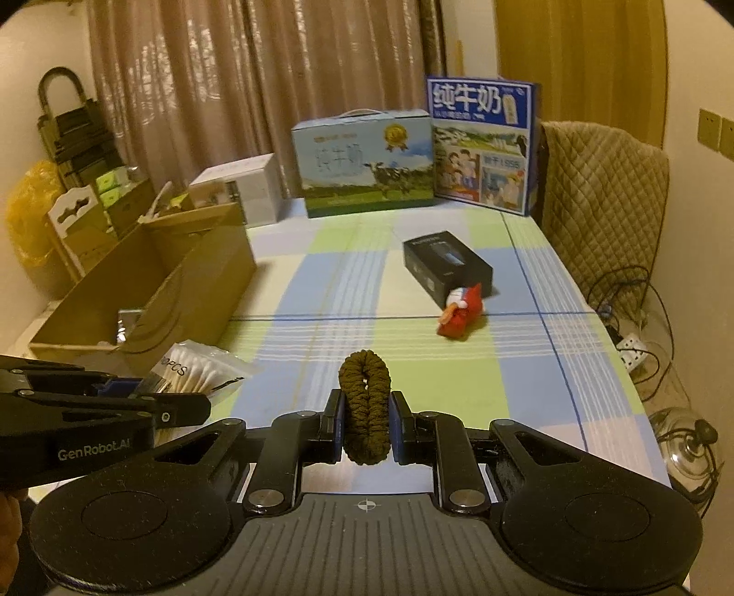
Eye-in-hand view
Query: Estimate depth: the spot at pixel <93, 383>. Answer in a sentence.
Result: The range from the camera to the spot at pixel <93, 383> is 6.0 in.
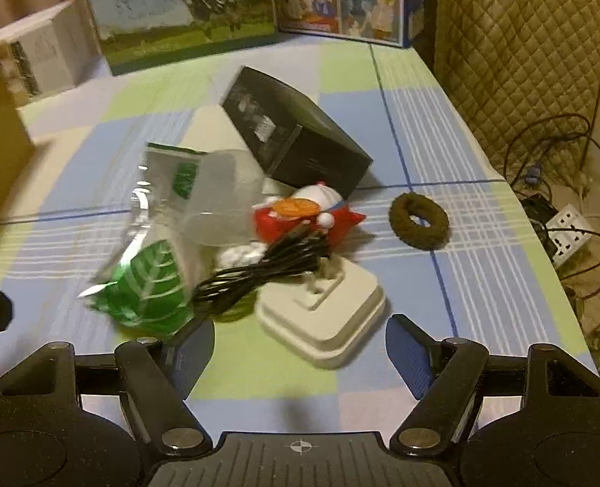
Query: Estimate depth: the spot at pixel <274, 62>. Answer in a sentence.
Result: The range from the camera to the spot at pixel <274, 62> is 20.7 in.
